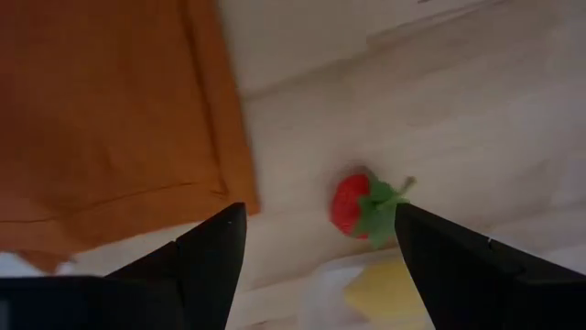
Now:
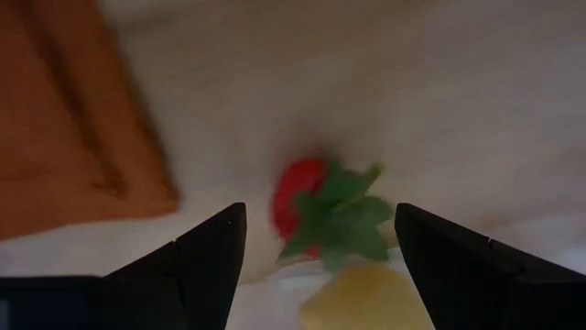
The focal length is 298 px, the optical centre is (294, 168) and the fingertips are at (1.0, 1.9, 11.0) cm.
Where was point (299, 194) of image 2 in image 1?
[352, 196]
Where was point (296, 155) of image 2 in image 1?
[348, 173]
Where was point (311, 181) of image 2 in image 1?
[360, 190]
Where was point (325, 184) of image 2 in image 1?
[370, 190]
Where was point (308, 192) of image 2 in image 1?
[357, 194]
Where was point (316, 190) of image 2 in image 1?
[363, 193]
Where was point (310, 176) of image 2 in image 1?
[359, 186]
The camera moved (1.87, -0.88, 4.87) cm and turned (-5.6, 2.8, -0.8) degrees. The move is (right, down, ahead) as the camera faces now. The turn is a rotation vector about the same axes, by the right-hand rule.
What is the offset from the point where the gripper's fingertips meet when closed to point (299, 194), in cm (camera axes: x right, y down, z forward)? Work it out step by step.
In image 1: (352, 196)
Lens distortion: small
Corrected for the turn = (352, 196) rotated by (5.6, -2.8, 0.8) degrees = (337, 167)
Disparity in x = 337 - 299 = 38 px
Pixels from centre = 337 - 294 = 43 px
Depth = (focal length * move right - pixels from centre * move ahead) / disparity = (298 * 1.87 - 43 * 4.87) / 38 = (557.26 - 209.41) / 38 = 347.85 / 38 = 9.2 cm
Right of the camera = (x - centre x) * depth / focal length = (299 - 294) * 9.2 / 298 = 0.2 cm
Down from the camera = (y - centre y) * depth / focal length = (194 - 168) * 9.2 / 298 = 0.8 cm
Offset = (right, down, depth) - fingertips = (0.2, 0.8, 9.2) - (1.0, 1.9, 11.0) = (-0.8, -1.1, -1.8) cm
Between the fingers? maybe
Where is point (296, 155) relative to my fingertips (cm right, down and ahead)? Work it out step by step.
In image 1: (348, 173)
Lens distortion: small
Corrected for the turn = (348, 173) rotated by (5.6, -2.8, 0.8) degrees = (333, 145)
Disparity in x = 333 - 296 = 37 px
Pixels from centre = 333 - 294 = 39 px
Depth = (focal length * move right - pixels from centre * move ahead) / disparity = (298 * 1.87 - 39 * 4.87) / 37 = (557.26 - 189.93) / 37 = 367.33 / 37 = 9.9 cm
Right of the camera = (x - centre x) * depth / focal length = (296 - 294) * 9.9 / 298 = 0.1 cm
Down from the camera = (y - centre y) * depth / focal length = (155 - 168) * 9.9 / 298 = -0.4 cm
Offset = (right, down, depth) - fingertips = (0.1, -0.4, 9.9) - (1.0, 1.9, 11.0) = (-0.9, -2.3, -1.1) cm
Between the fingers? no
